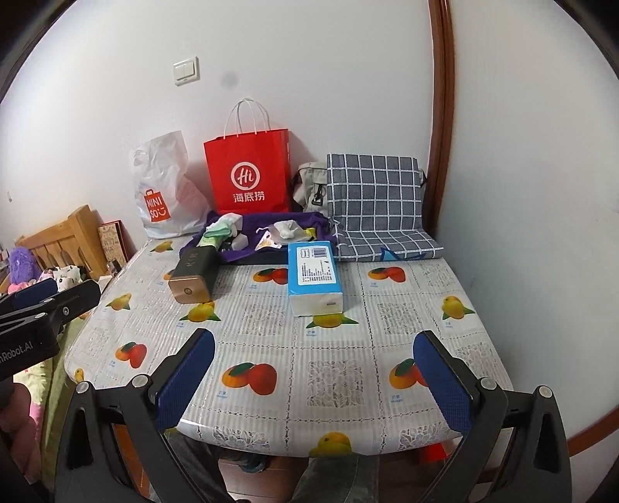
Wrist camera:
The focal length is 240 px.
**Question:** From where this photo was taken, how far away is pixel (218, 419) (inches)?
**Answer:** 10.0 inches

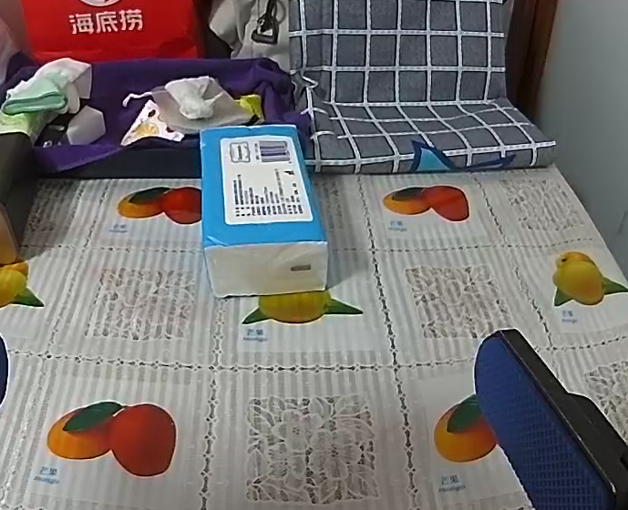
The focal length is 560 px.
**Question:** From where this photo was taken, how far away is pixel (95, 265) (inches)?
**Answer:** 17.4 inches

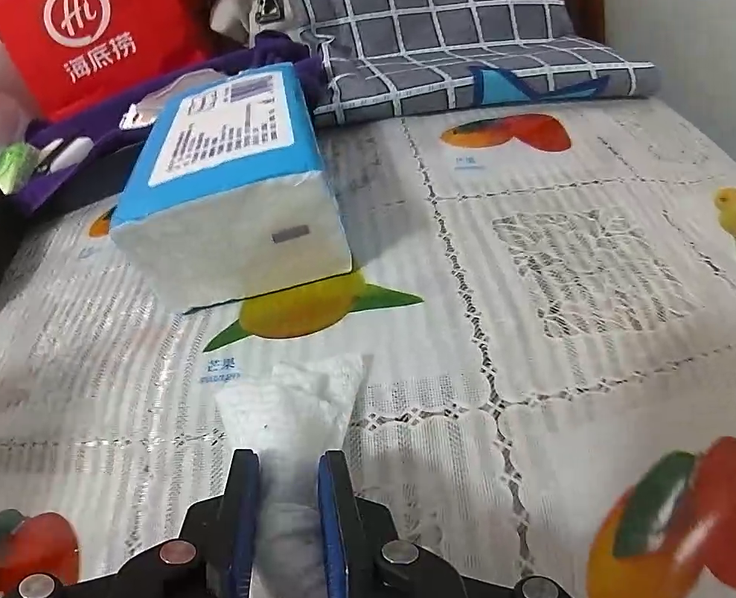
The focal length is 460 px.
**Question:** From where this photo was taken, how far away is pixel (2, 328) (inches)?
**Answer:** 8.8 inches

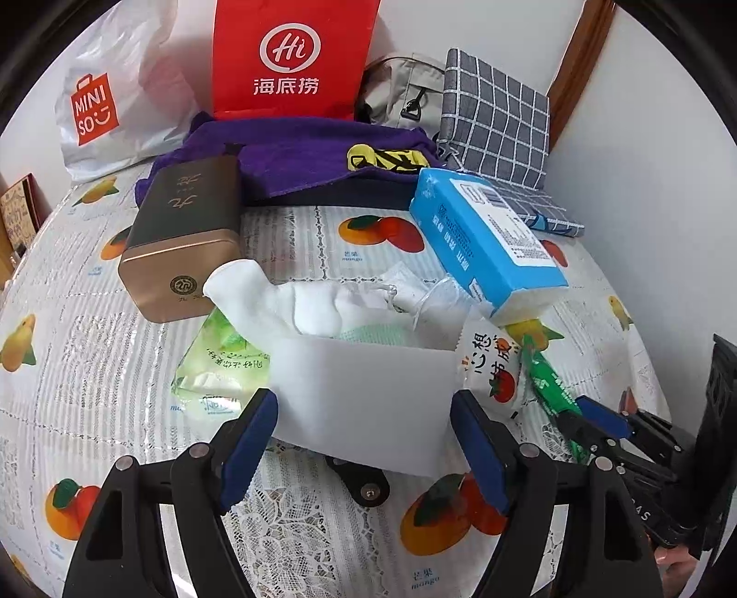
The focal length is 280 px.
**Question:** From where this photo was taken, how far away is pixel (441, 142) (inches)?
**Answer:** 13.7 inches

